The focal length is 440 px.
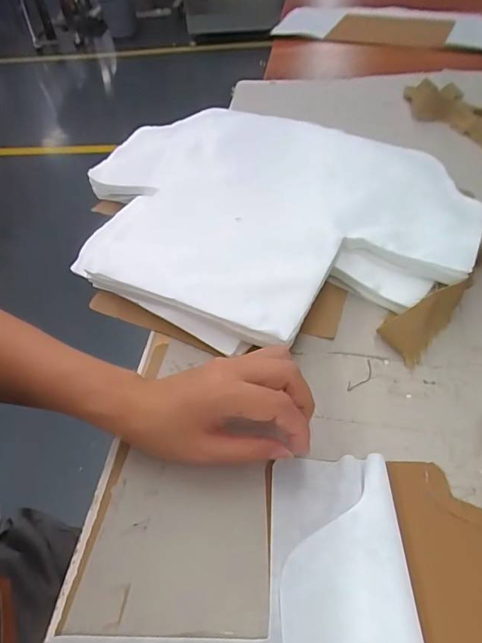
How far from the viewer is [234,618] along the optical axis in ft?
0.849

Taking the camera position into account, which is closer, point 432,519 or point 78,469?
point 432,519

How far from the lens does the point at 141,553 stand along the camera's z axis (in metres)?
0.286

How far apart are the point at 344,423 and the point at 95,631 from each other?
217 millimetres

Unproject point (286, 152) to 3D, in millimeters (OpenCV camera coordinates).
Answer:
(51, -187, 491)

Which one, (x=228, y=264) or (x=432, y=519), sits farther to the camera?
(x=228, y=264)

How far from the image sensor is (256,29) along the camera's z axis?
2462 mm

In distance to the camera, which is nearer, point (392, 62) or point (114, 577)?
point (114, 577)

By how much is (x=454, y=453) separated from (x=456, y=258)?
164mm

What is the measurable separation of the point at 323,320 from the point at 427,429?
12.6 centimetres

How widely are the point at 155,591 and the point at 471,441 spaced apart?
246mm

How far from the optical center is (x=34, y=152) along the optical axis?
85.34 inches

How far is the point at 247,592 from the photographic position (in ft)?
0.878

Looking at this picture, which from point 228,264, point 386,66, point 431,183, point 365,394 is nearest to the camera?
point 365,394

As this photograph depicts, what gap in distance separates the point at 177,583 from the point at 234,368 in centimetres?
14.3

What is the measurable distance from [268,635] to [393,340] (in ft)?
0.777

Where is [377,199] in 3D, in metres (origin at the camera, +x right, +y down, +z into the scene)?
(0.133, -0.119, 0.434)

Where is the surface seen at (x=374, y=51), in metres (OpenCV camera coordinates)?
(0.229, -0.461, 0.770)

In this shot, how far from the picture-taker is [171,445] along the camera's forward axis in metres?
0.281

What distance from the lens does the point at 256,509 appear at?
29.7 cm

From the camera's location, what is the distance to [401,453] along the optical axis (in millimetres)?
318

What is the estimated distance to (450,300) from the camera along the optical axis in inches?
14.91

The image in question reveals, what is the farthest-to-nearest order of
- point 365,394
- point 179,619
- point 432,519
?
point 365,394, point 432,519, point 179,619
